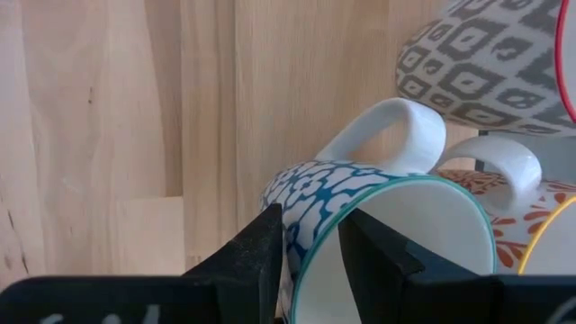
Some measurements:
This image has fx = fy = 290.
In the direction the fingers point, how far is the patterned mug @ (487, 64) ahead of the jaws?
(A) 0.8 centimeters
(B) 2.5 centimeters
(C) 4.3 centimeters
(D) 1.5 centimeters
(C)
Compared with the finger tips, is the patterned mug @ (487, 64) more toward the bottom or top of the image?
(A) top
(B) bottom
(A)
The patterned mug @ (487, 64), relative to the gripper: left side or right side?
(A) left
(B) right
(B)
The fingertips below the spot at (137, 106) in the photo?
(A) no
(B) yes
(B)
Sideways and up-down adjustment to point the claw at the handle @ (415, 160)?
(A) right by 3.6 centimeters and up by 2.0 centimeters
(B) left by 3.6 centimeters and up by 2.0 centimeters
(A)
